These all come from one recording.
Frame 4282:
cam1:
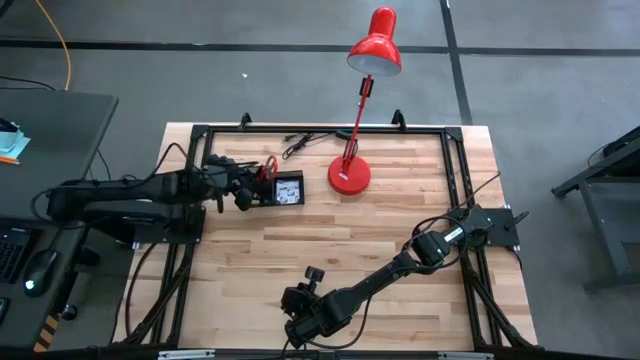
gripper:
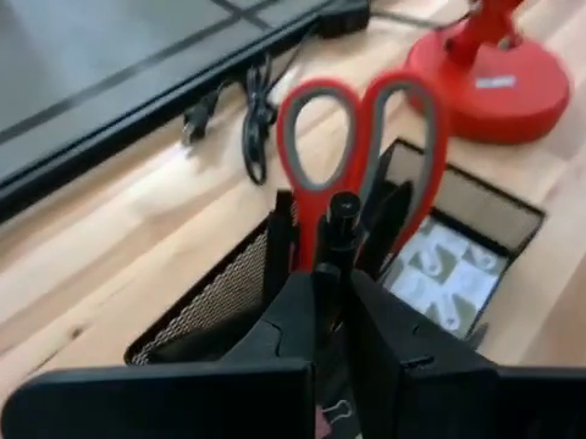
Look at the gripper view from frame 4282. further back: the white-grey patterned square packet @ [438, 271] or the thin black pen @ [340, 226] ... The white-grey patterned square packet.
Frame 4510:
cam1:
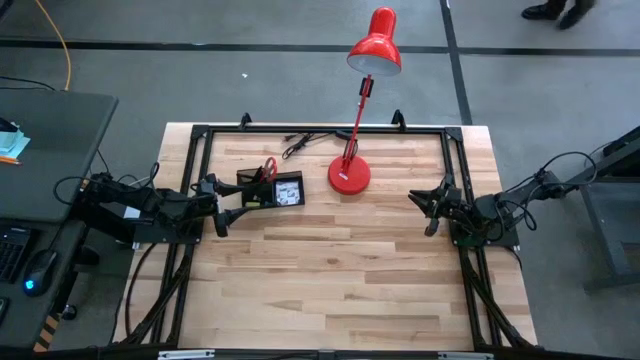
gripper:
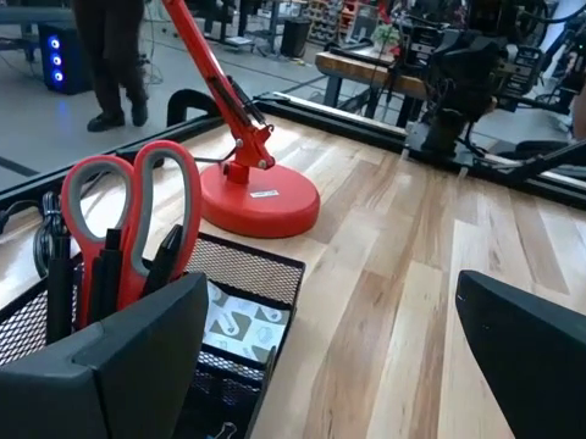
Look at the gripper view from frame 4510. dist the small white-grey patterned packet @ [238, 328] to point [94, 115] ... 123.5 inches.
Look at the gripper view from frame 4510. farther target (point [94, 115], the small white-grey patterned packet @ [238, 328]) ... Point [94, 115].
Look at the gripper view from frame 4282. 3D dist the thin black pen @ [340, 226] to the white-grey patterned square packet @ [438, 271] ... 7.1 inches.
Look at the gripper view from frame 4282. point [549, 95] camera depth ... 13.1 inches.
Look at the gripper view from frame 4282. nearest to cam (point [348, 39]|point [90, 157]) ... Point [90, 157].
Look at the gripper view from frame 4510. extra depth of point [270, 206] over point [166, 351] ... 14.0 inches.
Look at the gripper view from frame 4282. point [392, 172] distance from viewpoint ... 10.6 inches.
